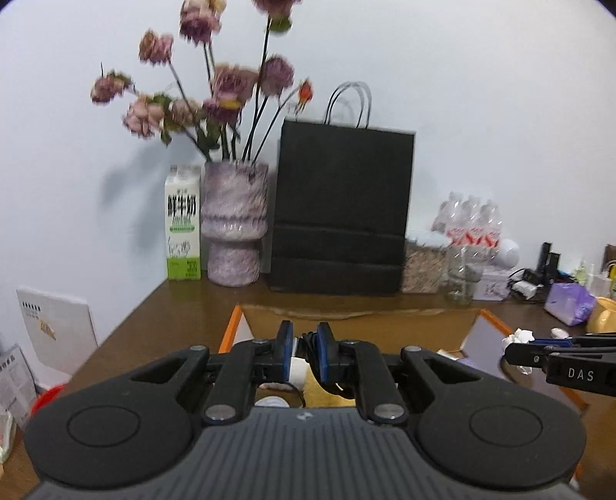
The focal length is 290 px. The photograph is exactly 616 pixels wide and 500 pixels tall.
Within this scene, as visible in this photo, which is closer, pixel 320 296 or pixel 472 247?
pixel 320 296

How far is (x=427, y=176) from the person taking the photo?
24.47 inches

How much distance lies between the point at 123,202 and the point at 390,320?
0.66 metres

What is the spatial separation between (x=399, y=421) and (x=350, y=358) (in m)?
0.04

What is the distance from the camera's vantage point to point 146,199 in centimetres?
61.3

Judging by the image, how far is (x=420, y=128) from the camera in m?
0.59

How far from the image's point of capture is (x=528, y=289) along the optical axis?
0.57 metres

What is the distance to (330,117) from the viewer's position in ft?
1.88

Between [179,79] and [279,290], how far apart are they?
542mm

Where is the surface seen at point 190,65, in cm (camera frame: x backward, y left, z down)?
(-52.5, 27.0, -45.0)

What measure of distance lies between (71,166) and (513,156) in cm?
122.3

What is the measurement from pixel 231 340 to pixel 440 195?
59.2cm

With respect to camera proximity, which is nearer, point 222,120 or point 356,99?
point 222,120

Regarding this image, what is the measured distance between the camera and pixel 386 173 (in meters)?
0.51

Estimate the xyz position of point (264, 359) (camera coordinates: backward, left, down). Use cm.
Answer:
(-9.4, 1.4, 3.5)

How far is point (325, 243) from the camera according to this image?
1.776ft

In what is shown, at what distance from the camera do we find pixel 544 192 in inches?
24.96

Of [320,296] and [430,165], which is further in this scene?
[430,165]

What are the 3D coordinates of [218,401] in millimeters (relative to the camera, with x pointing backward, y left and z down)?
(-62, 21, 35)

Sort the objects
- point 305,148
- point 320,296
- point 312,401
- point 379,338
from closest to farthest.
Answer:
point 312,401, point 379,338, point 305,148, point 320,296

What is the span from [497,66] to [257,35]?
0.64 meters

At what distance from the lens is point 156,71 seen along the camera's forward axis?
52.1cm

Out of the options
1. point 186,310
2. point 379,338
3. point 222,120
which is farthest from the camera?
point 186,310
